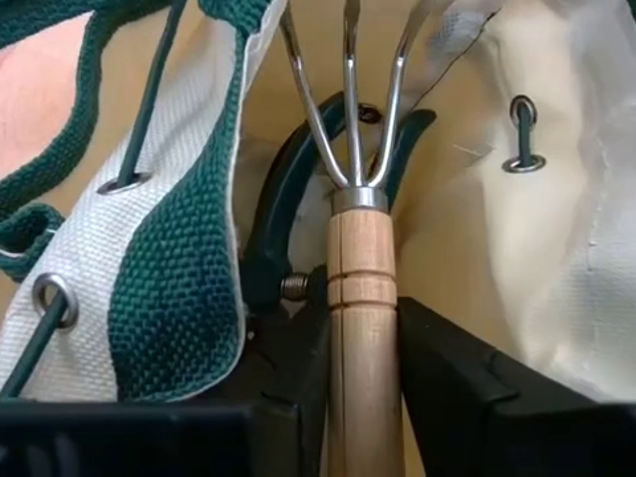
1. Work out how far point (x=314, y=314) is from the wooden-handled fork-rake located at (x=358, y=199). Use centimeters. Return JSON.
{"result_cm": 2.9}
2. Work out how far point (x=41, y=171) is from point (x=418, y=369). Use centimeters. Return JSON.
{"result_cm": 10.5}
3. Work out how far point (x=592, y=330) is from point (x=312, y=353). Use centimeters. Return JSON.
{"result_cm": 6.8}
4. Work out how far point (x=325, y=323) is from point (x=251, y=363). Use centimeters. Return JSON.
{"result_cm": 2.3}
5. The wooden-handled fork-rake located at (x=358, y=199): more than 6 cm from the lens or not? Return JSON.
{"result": true}
